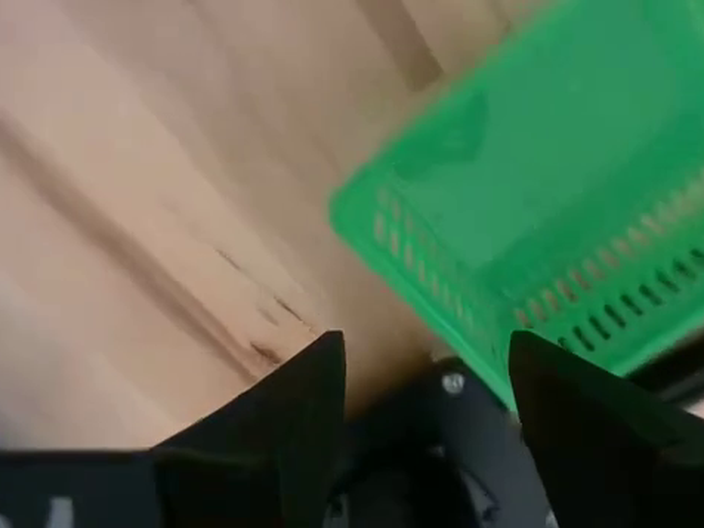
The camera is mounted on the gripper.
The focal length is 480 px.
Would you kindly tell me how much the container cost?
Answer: The photo can't show its price.
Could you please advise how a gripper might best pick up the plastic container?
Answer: Grip it gently by its rim.
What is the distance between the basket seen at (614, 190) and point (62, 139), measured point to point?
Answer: About 22 cm
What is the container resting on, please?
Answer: The green basket is resting on a wooden surface.
